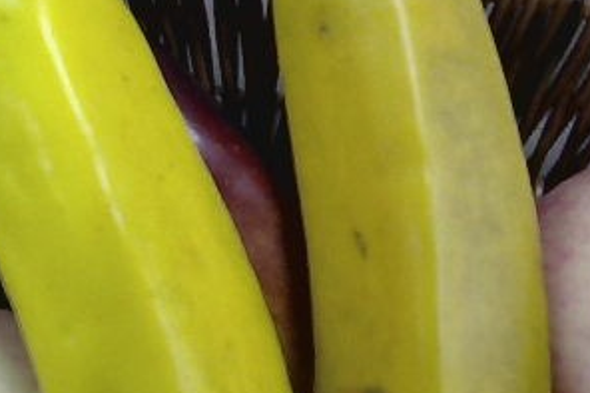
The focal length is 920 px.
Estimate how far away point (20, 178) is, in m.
0.134
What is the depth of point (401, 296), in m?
0.137
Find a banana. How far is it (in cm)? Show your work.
Position in the image: (417, 198)
Edges: (309, 266), (539, 248)
Size in pixels = √((539 − 309)² + (266 − 248)²) = 231 px
Real size ≈ 3.7 cm
Distance = focal length × real size ÷ size in pixels = 920 × 3.7 ÷ 231 = 14.7 cm
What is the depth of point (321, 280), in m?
0.148
